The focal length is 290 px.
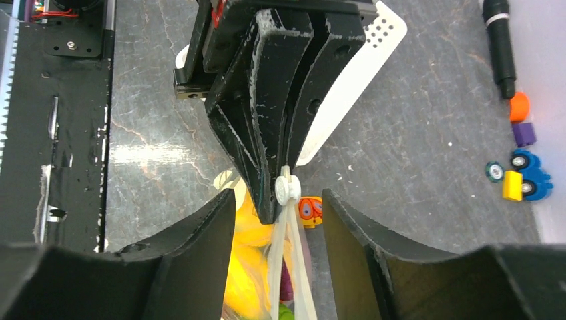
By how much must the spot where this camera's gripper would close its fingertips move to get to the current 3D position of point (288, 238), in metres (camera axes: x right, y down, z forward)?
(0.006, 0.029, 0.022)

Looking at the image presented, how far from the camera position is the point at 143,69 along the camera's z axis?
1.387ft

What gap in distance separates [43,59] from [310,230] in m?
0.44

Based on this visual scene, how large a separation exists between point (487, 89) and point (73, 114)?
710 millimetres

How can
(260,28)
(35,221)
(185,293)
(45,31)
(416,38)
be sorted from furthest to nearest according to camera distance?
1. (416,38)
2. (45,31)
3. (35,221)
4. (260,28)
5. (185,293)

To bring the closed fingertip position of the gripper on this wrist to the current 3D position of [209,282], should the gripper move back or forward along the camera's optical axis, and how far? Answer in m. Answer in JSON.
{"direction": "back", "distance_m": 0.058}

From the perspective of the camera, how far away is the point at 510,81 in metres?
0.54

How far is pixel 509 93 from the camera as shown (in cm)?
54.2

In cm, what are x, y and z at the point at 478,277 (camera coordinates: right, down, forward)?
(2.5, 1.5, 3.6)

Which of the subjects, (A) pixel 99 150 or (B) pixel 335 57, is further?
(A) pixel 99 150

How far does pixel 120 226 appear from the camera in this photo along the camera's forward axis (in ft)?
1.22

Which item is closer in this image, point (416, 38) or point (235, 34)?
point (235, 34)

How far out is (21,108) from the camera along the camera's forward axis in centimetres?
37.2

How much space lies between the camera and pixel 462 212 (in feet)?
1.59

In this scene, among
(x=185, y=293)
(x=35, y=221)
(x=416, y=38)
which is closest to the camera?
(x=185, y=293)

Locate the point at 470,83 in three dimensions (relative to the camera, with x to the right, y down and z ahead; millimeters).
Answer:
(367, -151, 554)

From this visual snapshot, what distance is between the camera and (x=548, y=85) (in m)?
0.52

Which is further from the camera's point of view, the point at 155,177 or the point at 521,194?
the point at 521,194

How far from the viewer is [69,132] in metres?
0.38

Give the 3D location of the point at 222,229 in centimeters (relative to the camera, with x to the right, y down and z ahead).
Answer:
(-2.3, 2.7, 11.3)

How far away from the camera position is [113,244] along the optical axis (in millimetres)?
364

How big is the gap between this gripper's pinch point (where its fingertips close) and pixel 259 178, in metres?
0.03

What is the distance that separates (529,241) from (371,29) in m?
0.46

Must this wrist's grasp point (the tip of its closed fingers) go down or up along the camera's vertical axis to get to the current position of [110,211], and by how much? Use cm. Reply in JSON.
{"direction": "down", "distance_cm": 4.8}

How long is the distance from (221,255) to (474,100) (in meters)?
0.60

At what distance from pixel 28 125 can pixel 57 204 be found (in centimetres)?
11.1

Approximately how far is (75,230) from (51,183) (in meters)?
0.07
